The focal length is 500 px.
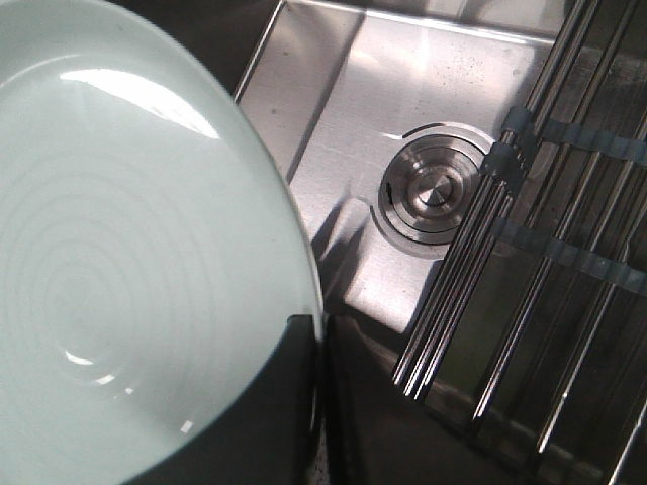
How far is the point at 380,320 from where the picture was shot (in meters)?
0.448

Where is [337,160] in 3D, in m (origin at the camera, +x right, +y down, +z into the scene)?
(0.014, -0.064, 0.510)

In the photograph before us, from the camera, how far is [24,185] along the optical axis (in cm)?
15.2

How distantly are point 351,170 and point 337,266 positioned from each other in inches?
3.86

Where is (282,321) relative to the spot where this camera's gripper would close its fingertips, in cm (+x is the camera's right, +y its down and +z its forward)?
(-1.0, -0.5, 0.4)

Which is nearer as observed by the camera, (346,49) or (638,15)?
(638,15)

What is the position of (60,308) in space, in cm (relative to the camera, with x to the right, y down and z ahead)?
(-7.8, 2.6, 14.8)

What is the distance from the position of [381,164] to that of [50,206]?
369mm

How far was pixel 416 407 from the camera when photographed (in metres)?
0.078

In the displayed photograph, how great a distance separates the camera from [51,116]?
0.147m

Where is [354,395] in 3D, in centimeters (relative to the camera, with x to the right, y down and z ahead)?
(0.5, 2.8, 8.1)

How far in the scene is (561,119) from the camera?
31.7 centimetres

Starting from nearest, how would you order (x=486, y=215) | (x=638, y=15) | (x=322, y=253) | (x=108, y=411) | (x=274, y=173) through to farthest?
1. (x=274, y=173)
2. (x=108, y=411)
3. (x=486, y=215)
4. (x=638, y=15)
5. (x=322, y=253)

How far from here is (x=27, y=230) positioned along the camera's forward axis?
152mm

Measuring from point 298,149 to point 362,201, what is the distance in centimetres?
9.9

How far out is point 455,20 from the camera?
48.0 cm

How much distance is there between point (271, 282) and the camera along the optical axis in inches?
4.93

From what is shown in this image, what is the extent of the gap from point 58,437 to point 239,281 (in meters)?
0.078

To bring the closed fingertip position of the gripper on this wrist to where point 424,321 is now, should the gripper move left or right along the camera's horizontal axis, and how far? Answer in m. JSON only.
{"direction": "right", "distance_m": 0.052}

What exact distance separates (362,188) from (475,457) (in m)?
0.430

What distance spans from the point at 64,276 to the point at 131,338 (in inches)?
1.14

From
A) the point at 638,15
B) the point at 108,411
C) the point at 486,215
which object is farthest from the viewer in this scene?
the point at 638,15

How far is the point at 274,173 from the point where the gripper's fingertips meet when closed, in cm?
4.4

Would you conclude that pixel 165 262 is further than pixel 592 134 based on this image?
No

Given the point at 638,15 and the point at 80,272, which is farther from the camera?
the point at 638,15

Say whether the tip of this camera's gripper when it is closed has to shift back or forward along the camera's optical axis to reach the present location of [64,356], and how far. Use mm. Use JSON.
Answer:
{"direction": "forward", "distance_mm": 28}

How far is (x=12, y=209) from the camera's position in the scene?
0.154 m
